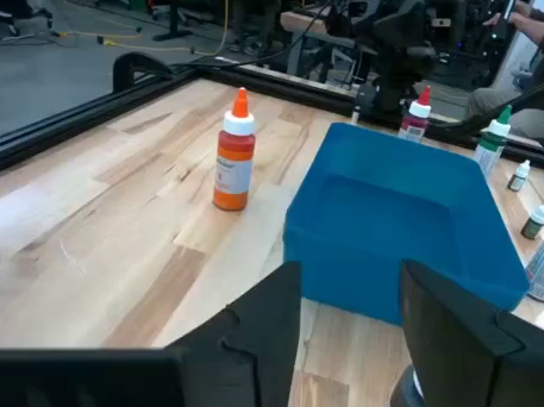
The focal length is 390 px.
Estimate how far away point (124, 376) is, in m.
0.035
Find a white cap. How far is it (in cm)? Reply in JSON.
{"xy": [538, 215], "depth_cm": 46.8}
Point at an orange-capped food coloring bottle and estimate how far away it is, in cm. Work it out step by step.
Location: (237, 135)
Edges: (229, 210), (242, 88)
Size in pixels = √((242 - 229)² + (210 - 88)²) = 123 px
Actual size ≈ 12.0 cm
Depth = focal length × actual size / size in pixels = 390 × 12.0 / 123 = 38.0 cm
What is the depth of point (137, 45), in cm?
400.0
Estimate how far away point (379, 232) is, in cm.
42.2
